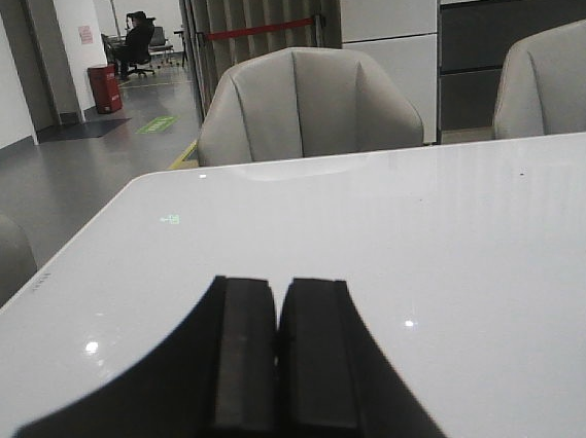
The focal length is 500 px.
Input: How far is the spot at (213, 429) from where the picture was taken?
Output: approx. 0.071 metres
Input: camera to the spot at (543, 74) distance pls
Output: approx. 1.025 metres
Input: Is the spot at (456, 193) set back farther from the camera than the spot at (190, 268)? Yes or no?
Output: yes
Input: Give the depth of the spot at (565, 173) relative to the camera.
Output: approx. 0.707 metres
